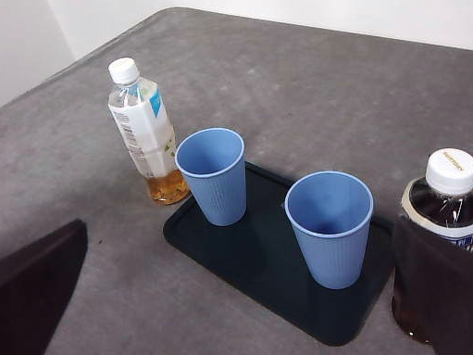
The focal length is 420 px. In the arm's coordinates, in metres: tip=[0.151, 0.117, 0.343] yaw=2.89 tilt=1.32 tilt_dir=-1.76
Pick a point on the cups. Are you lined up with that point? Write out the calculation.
Cups: at (213, 174)
Where the gripper would land if lowered straight down: below the image
Offset right in the image: about -0.074 m
Offset up in the image: about 0.264 m
Image right, in the arm's axes = (cos(yaw), sin(yaw)) = (cos(2.89), sin(2.89)) = (-0.969, 0.249)
Image up, in the arm's axes = (-sin(yaw), cos(yaw)) = (-0.249, -0.969)
Move = offset right * image right + offset up * image up = -0.074 * (-0.969, 0.249) + 0.264 * (-0.249, -0.969) = (0.006, -0.274) m
Goal = tip + move = (0.151, 0.117) + (0.006, -0.274) = (0.157, -0.157) m
Length of the move = sqrt(0.006^2 + (-0.274)^2) = 0.274 m
Lined up (within 0.02 m)? 0.274 >= 0.02, so no
